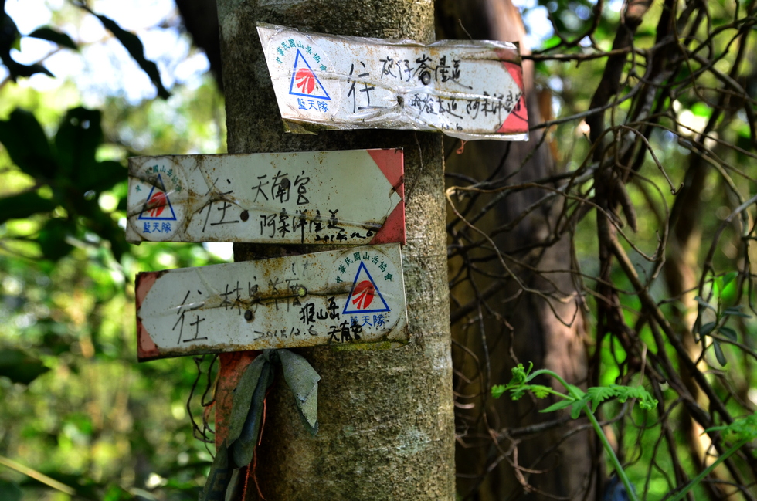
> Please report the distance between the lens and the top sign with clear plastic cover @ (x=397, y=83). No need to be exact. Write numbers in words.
seven hundred eighty-nine millimetres
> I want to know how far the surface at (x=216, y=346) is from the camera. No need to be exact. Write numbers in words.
seven hundred eighty-four millimetres
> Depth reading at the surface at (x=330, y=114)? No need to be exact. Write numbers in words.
seven hundred forty-seven millimetres
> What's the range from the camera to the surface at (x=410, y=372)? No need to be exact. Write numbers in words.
seven hundred sixty-four millimetres
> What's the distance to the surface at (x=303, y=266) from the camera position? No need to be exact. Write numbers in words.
seven hundred fifty-five millimetres
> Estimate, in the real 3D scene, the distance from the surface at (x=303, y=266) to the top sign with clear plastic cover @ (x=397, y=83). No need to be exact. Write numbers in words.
two hundred twenty-one millimetres
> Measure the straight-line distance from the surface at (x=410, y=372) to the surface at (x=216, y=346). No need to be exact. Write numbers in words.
two hundred eight millimetres
